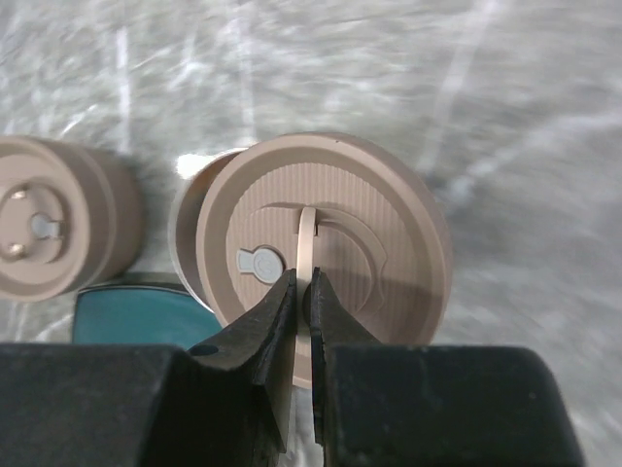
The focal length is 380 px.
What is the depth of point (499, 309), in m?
0.253
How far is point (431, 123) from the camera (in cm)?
25.5
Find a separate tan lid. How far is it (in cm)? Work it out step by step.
Pixel: (381, 243)
Opposite edges: (199, 220), (450, 248)
Apparent size = √((450 - 199)² + (248 - 220)²) = 253 px
Actual size ≈ 10.8 cm
Distance = focal length × actual size / apparent size = 380 × 10.8 / 253 = 16.2 cm
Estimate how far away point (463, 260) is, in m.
0.256
